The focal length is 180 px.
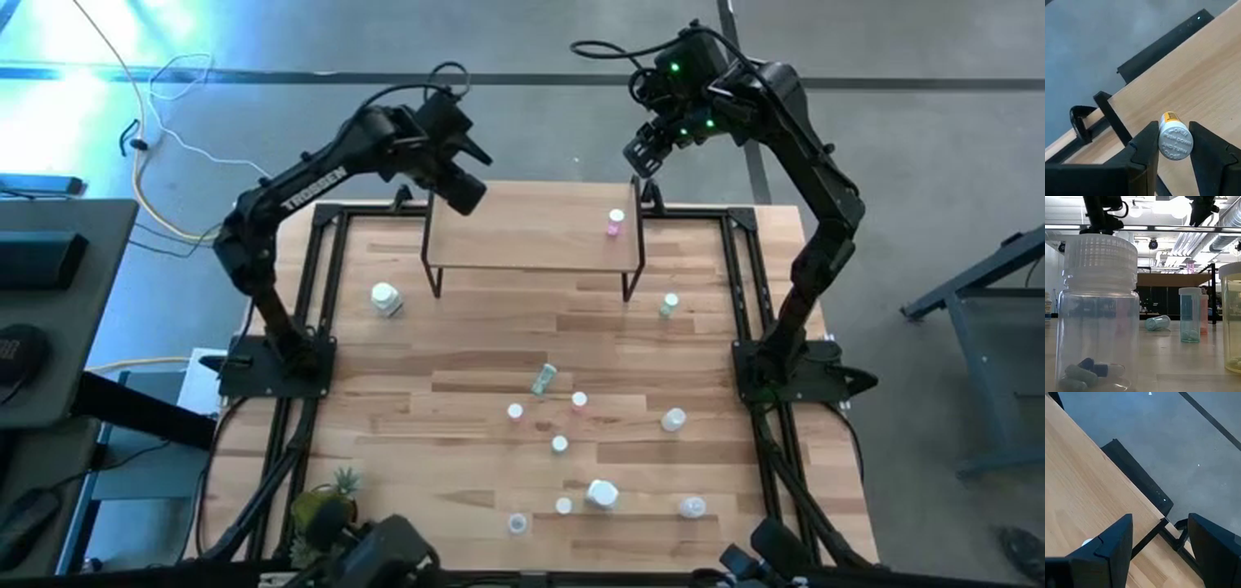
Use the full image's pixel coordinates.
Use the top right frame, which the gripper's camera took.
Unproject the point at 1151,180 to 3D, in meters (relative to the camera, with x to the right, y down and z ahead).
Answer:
(0.004, 0.033, 0.071)

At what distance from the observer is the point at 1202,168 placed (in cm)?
7.8

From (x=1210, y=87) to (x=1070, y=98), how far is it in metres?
1.259

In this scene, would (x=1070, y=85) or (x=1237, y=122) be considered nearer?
(x=1237, y=122)

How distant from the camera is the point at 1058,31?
1.415 metres

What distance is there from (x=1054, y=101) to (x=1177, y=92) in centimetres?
131.4

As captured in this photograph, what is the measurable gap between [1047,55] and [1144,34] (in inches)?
29.61

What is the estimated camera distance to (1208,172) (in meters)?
0.071

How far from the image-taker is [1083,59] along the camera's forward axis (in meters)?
1.335

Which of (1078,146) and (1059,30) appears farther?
(1059,30)

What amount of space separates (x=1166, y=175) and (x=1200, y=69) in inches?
5.05

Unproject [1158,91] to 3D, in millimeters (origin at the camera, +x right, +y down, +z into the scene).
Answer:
(19, -7, 210)

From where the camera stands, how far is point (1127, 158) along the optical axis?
0.062 metres

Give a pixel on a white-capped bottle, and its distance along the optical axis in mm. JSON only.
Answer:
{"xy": [1174, 142], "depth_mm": 88}

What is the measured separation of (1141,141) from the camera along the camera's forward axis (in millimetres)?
76

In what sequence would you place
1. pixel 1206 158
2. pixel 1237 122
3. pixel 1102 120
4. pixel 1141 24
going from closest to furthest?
pixel 1206 158
pixel 1237 122
pixel 1102 120
pixel 1141 24

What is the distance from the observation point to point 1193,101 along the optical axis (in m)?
0.200

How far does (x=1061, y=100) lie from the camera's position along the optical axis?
1.322 m
